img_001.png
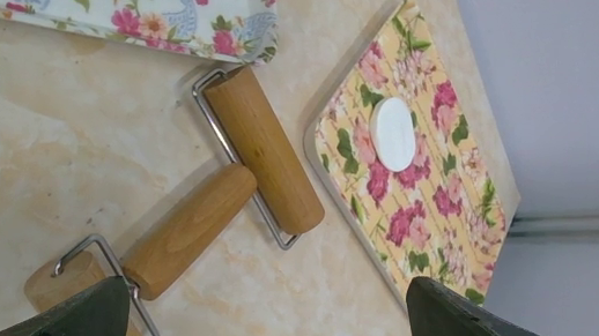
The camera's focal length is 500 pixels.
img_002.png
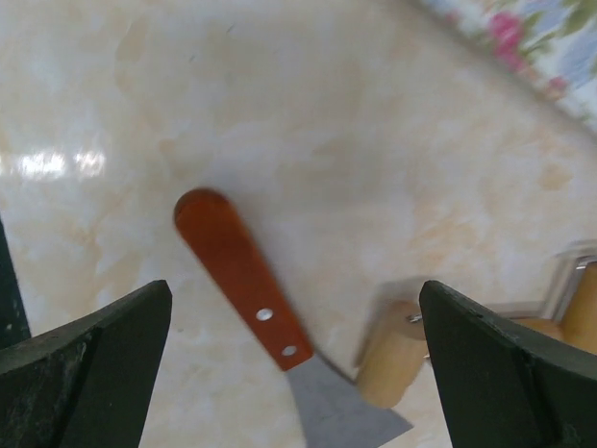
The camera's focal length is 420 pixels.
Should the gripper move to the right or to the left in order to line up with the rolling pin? right
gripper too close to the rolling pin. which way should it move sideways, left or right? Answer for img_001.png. right
